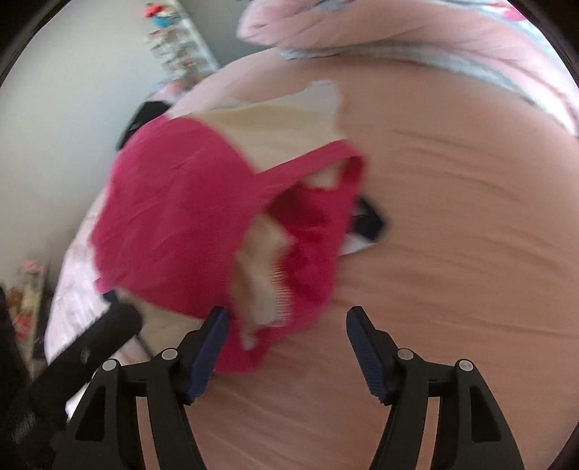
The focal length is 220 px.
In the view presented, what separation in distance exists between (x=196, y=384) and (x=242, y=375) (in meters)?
0.08

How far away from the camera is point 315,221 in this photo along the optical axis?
0.15m

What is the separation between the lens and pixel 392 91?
0.23m

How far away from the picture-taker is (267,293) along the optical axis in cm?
13.3

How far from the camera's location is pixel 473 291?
0.10 metres

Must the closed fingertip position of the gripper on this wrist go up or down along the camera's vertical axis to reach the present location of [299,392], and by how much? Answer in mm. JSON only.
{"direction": "down", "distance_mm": 49}

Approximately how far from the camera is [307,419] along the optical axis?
106 millimetres

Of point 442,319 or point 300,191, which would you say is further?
point 300,191

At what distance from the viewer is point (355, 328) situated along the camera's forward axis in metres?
0.10

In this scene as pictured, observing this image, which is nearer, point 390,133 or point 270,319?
point 270,319

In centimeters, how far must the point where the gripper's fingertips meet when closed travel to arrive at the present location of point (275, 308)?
1.0

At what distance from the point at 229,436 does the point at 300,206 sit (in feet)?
0.57

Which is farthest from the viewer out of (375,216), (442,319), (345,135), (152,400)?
(345,135)

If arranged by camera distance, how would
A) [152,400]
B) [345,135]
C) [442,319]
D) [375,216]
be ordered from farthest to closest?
[345,135] > [375,216] > [442,319] > [152,400]

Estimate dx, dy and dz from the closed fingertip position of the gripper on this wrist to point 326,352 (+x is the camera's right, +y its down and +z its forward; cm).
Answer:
(2.2, 2.4, -0.6)

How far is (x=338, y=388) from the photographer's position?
0.11m

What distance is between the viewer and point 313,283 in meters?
0.14

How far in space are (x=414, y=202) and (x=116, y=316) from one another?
0.756 feet

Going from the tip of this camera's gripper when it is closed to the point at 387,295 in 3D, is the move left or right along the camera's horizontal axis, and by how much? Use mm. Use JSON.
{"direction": "right", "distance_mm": 60}

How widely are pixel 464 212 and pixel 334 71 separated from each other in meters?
0.35

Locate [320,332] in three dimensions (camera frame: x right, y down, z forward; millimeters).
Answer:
(20, 50, 130)

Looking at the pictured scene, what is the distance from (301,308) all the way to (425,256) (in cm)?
8.9

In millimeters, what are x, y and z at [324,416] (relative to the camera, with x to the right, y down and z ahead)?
(21, 97, 104)

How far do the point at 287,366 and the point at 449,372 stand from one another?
95 millimetres

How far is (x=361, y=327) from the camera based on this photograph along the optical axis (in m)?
0.09

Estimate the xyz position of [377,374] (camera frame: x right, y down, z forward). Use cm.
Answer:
(3.2, 4.5, 6.8)

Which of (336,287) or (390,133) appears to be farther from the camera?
(390,133)
